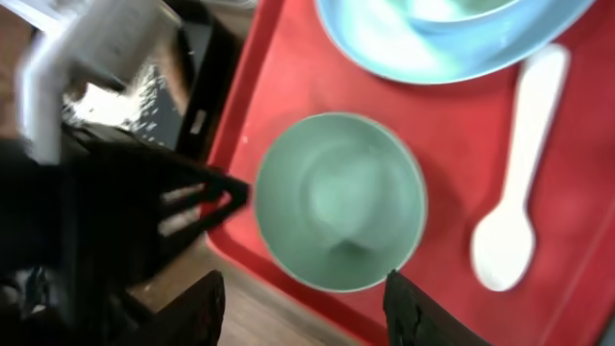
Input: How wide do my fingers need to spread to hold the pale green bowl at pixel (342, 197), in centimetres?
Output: 11.8
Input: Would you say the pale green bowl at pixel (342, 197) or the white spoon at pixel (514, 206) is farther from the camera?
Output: pale green bowl
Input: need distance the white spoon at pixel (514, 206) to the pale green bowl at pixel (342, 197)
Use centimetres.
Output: 11.6
